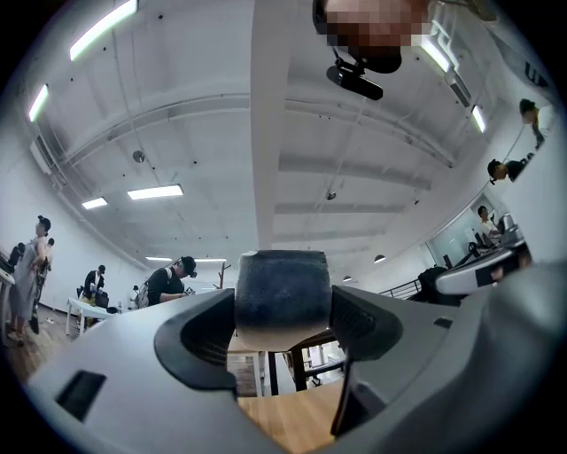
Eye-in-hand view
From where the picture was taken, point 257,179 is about 109.4 cm away.
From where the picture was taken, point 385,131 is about 185.5 cm away.
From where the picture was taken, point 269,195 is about 126.8 cm away.
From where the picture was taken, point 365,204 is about 398.7 cm away.
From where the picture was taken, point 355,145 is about 231.1 cm away.
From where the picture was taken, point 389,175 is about 299.9 cm away.
